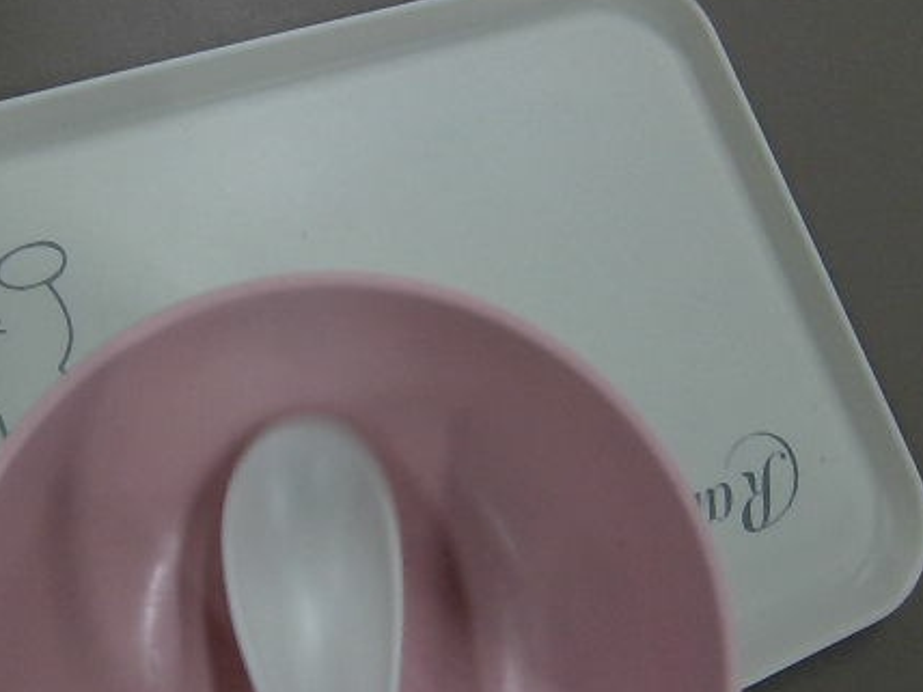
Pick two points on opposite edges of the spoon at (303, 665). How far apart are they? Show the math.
Physical span ~ 3.1 cm
Edges: (249, 666), (400, 665)
Apparent span = sqrt((400 - 249)**2 + (666 - 665)**2) = 151 px
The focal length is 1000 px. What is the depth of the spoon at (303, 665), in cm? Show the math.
Distance = focal length * physical span / apparent span = 1000 * 3.1 / 151 = 20.5 cm
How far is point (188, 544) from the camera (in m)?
0.215
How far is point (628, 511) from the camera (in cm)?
18.6
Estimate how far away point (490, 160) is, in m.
0.310
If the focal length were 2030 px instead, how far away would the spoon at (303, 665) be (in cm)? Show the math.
Distance = focal length * physical span / apparent span = 2030 * 3.1 / 151 = 41.7 cm
